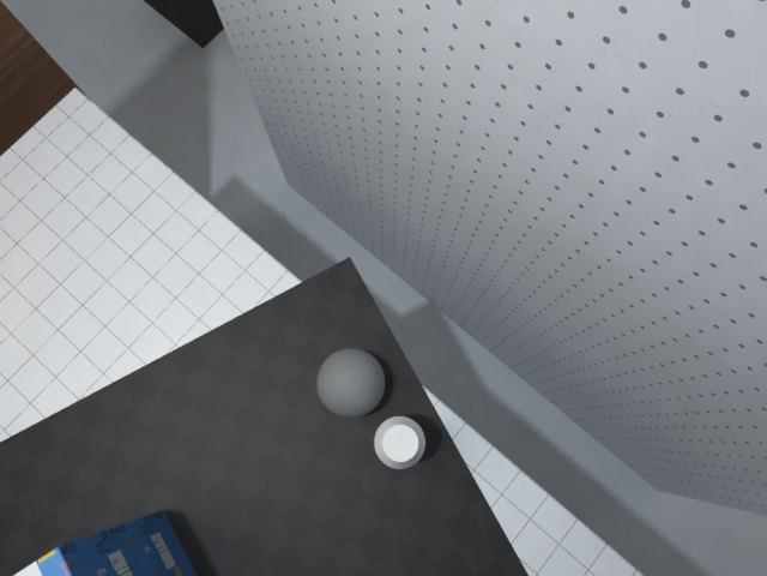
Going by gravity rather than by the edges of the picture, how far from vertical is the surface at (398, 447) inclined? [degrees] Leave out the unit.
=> 90
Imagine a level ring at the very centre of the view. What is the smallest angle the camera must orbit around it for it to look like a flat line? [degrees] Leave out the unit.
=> 77
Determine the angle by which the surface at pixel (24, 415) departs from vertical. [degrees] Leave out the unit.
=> 90
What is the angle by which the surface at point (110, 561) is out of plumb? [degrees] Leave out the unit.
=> 0
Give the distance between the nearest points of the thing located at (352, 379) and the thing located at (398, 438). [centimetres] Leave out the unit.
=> 1.6
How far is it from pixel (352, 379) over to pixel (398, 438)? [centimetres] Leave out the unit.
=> 7.9
